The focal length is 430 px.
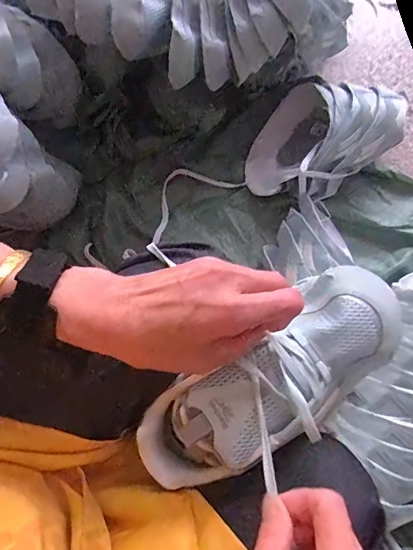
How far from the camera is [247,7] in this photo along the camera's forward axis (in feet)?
1.91

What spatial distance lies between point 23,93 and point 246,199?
1.360ft

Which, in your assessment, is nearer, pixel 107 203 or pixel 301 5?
pixel 301 5

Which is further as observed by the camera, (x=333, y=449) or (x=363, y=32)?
(x=363, y=32)

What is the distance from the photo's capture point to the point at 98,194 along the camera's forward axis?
83.1 cm

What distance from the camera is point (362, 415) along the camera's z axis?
614 millimetres

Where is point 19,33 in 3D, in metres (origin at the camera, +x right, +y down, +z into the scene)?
(-0.278, -0.360, 0.647)

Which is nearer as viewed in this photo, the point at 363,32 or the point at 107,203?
the point at 107,203

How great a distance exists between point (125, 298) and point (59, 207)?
24.12 inches

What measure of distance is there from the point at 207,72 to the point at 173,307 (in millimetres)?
464

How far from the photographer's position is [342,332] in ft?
1.11

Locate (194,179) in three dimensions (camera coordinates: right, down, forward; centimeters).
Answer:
(-2.3, -18.5, 83.2)

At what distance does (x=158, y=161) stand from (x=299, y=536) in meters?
0.69

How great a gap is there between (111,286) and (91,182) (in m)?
0.59

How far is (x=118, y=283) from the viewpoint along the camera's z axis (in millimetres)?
286

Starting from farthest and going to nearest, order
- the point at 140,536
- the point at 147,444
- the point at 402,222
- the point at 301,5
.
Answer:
the point at 402,222 → the point at 301,5 → the point at 147,444 → the point at 140,536

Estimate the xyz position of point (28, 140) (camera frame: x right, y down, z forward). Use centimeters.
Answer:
(-27.0, -20.4, 65.7)

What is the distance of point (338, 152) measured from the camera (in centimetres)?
76.0

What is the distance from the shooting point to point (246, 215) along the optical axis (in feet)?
2.74

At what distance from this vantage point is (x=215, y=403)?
32.4cm

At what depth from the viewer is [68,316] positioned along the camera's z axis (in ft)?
0.87

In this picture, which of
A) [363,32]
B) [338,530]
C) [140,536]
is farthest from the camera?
[363,32]

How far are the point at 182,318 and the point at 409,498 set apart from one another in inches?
19.72
